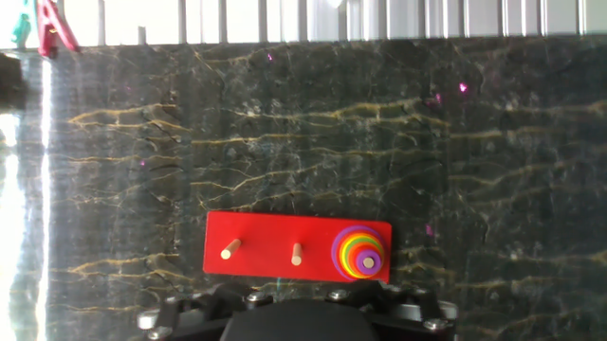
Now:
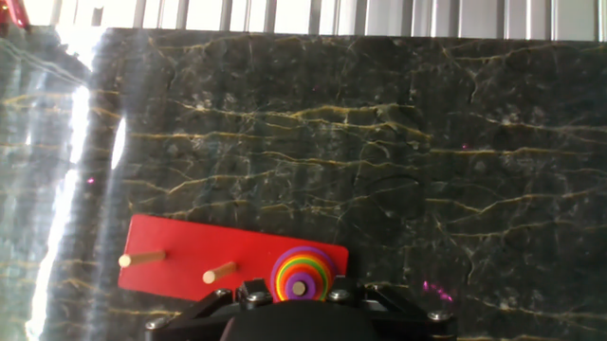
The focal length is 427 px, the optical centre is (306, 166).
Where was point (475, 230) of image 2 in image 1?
[489, 199]
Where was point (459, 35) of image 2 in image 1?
[467, 33]
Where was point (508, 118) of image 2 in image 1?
[511, 104]
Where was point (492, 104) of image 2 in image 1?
[497, 93]
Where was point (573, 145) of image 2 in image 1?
[562, 123]
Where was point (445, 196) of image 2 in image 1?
[464, 173]
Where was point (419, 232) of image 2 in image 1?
[445, 204]
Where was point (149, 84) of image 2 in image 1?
[202, 96]
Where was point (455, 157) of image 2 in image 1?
[470, 140]
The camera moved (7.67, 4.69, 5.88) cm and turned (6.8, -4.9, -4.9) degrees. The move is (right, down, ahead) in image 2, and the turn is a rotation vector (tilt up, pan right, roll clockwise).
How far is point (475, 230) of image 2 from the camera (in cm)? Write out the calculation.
Match in image 1: (489, 199)
Lens distortion: small
With the camera's turn undone = (489, 199) rotated by (-6.8, 4.9, 4.9) degrees = (532, 271)
Shift in x = 532 - 475 = 57 px
Pixels from centre = 532 - 306 = 226 px
Depth = (focal length * move right - pixels from centre * move ahead) / shift = (427 * 7.67 - 226 * 5.88) / 57 = (3275.09 - 1328.88) / 57 = 1946.21 / 57 = 34.1 cm
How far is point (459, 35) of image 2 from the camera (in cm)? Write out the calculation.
Match in image 1: (467, 33)
Lens distortion: small
With the camera's turn undone = (467, 33) rotated by (-6.8, 4.9, 4.9) degrees = (514, 99)
Shift in y = 99 - 35 = 64 px
Pixels from centre = 99 - 166 = -67 px
Depth = (focal length * move down - pixels from centre * move ahead) / shift = (427 * 4.69 - (-67) * 5.88) / 64 = (2002.63 - (-393.96)) / 64 = 2396.59 / 64 = 37.4 cm
